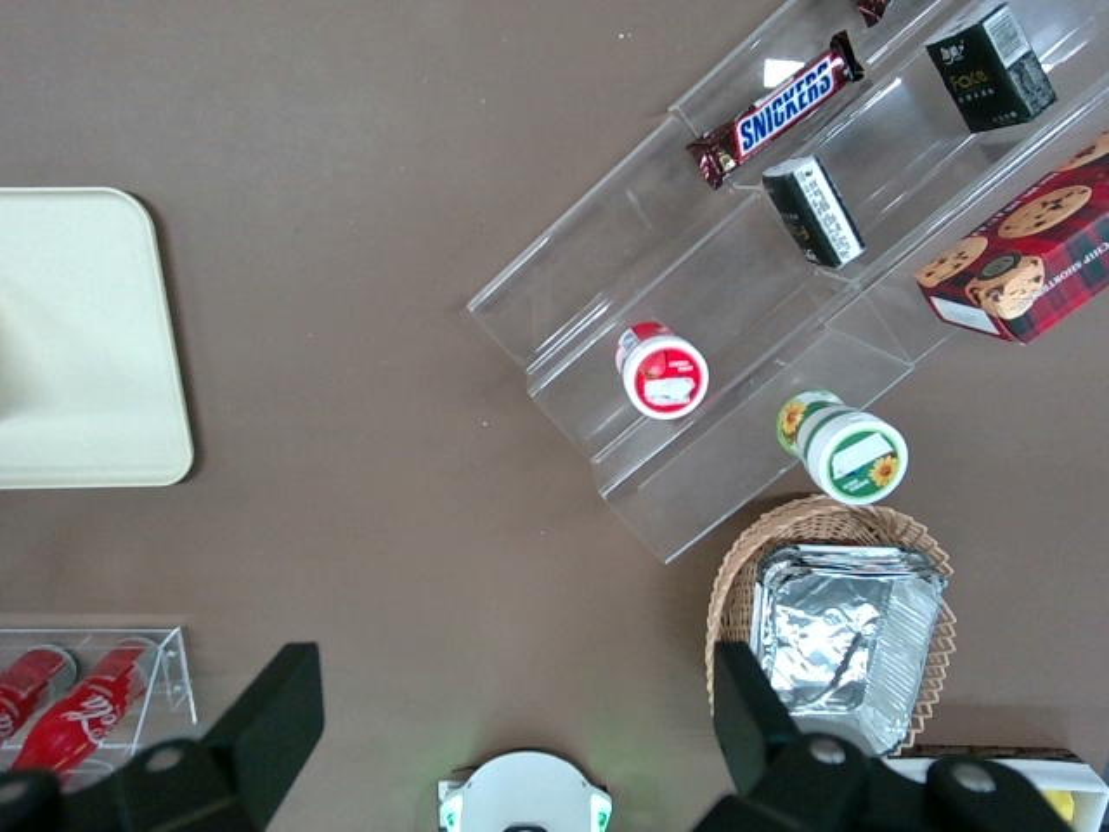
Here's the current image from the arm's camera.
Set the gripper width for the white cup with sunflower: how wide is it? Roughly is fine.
5 cm
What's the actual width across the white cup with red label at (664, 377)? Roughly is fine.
5 cm
